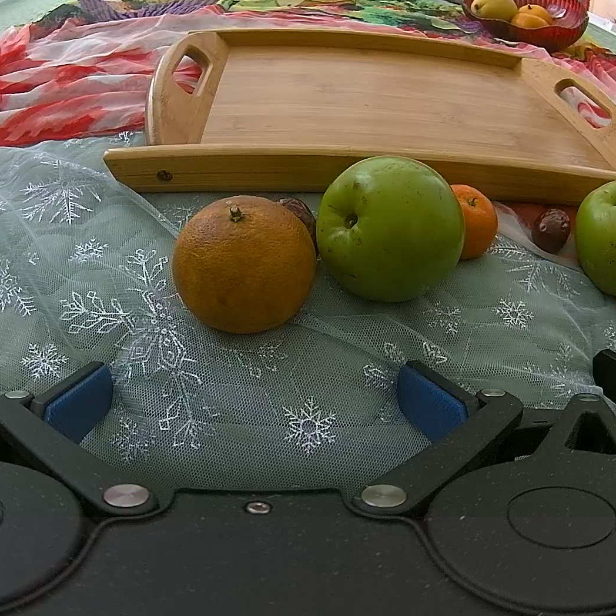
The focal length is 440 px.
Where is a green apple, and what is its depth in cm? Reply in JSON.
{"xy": [392, 227], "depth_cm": 14.4}
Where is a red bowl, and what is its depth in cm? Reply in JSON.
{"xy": [571, 20], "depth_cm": 47.8}
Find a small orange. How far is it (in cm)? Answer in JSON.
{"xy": [480, 214], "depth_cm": 17.5}
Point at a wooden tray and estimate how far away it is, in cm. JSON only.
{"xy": [281, 110], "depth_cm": 27.8}
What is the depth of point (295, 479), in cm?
11.9
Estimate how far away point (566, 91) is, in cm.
31.5
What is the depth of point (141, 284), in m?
0.17
